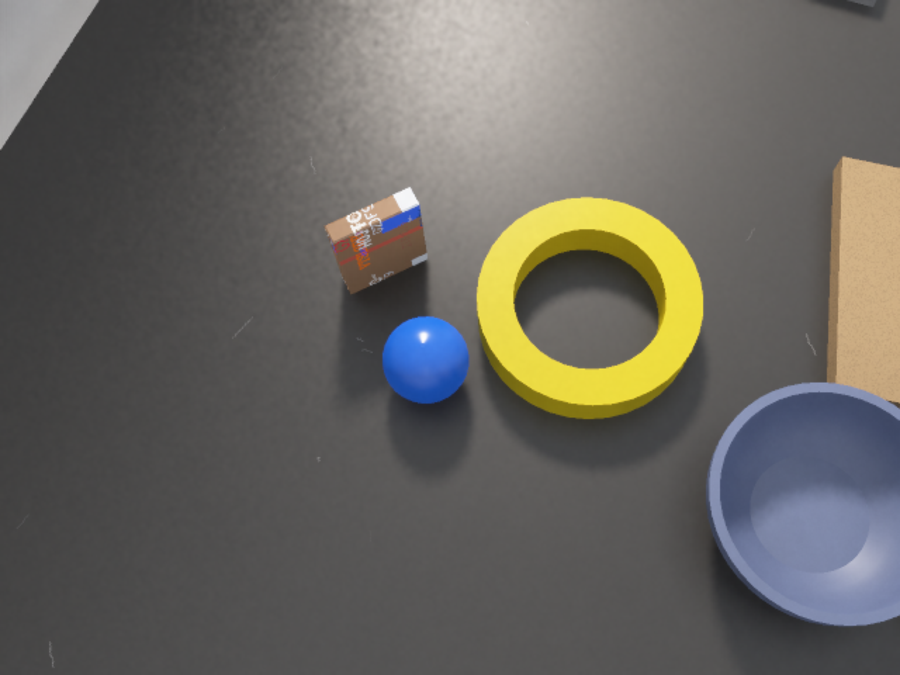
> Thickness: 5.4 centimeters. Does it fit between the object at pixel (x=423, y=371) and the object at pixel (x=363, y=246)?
No.
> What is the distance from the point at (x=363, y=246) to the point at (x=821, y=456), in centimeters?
24.6 centimeters.
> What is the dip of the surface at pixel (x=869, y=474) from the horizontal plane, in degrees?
34 degrees.
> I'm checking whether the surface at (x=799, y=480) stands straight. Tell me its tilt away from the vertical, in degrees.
90 degrees.
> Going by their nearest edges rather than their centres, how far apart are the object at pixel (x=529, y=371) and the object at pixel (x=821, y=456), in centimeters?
3.6 centimeters.
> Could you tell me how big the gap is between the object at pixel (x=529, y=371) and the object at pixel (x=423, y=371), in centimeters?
1.0 centimeters.
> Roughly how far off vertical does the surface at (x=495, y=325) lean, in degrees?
90 degrees.
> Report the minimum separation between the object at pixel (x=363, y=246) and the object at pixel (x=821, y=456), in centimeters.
17.6 centimeters.
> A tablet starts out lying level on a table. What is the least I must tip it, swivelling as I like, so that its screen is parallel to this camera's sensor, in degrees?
21 degrees.
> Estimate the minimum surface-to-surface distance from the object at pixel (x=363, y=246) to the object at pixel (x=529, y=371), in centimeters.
3.3 centimeters.
